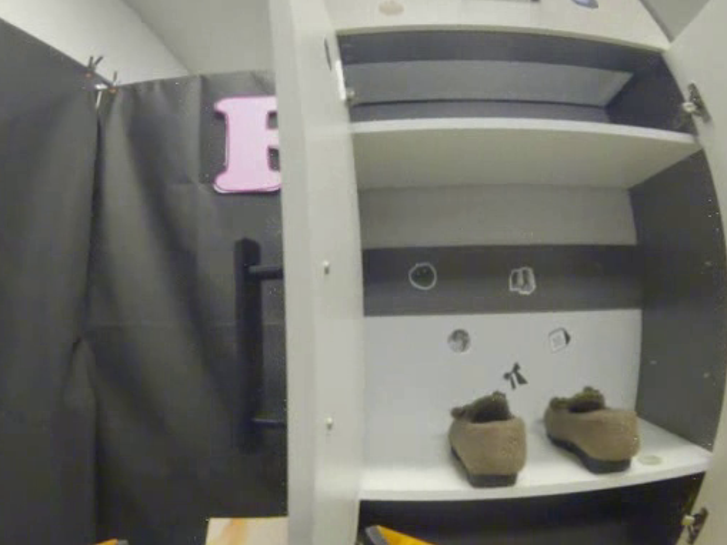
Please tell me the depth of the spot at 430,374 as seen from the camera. Around 71.1 cm.
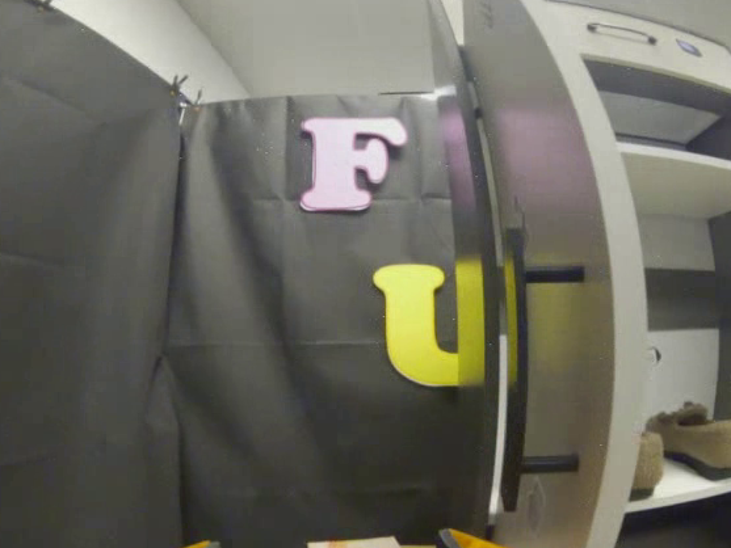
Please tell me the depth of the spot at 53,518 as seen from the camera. Around 46.3 cm.
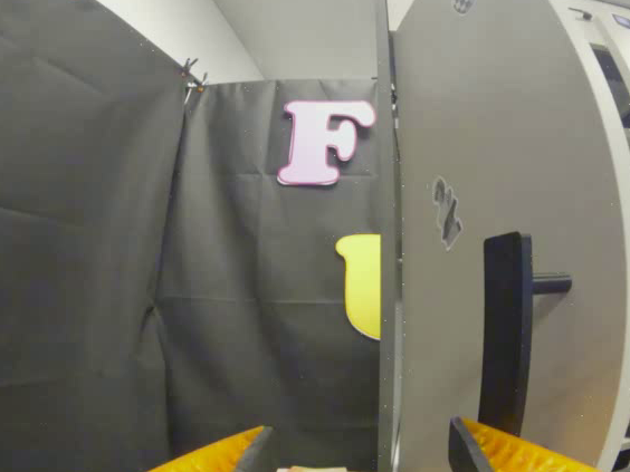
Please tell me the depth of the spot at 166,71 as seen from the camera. Around 98.1 cm.
